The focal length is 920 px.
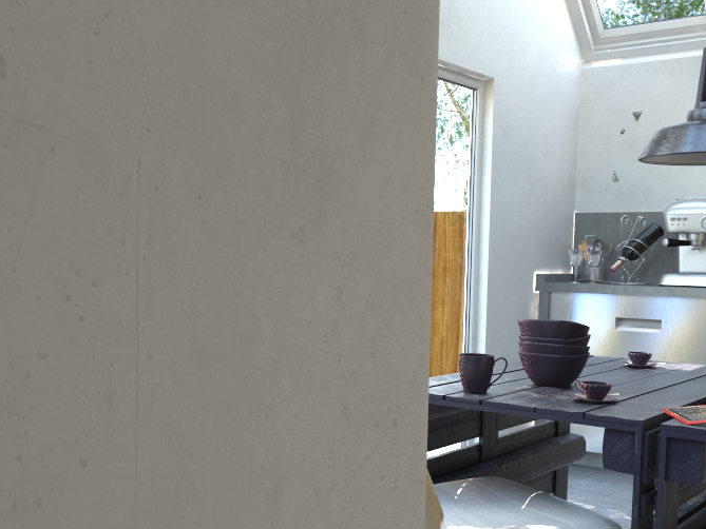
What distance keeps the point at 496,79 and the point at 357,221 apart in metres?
4.46

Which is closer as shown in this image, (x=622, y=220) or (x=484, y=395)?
(x=484, y=395)

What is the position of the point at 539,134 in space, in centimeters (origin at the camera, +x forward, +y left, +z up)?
(558, -106, 74)

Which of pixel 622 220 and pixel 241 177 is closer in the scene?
pixel 241 177

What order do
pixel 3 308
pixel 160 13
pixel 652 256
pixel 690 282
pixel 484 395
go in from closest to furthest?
pixel 3 308 → pixel 160 13 → pixel 484 395 → pixel 690 282 → pixel 652 256

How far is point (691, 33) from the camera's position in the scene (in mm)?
5743

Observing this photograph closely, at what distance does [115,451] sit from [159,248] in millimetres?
137

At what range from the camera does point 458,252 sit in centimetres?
497

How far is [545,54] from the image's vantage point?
5.60 metres

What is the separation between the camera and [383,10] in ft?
2.70

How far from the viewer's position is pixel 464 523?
2.61 metres

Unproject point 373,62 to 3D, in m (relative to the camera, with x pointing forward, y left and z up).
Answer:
(0.81, -0.02, 0.17)

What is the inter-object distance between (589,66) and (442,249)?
6.32 ft

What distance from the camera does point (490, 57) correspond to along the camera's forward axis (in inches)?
198

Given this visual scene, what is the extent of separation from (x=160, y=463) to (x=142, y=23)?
0.95ft

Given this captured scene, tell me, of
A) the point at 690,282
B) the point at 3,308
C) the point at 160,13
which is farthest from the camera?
the point at 690,282

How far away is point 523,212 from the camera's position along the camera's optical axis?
17.8 ft

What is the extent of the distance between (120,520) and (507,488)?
2.37 metres

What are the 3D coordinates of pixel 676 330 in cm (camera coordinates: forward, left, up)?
(518, -170, -36)

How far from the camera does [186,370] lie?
2.05 ft

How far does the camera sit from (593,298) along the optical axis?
5426mm

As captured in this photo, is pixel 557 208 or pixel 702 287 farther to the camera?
pixel 557 208

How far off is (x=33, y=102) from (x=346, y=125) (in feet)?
1.04
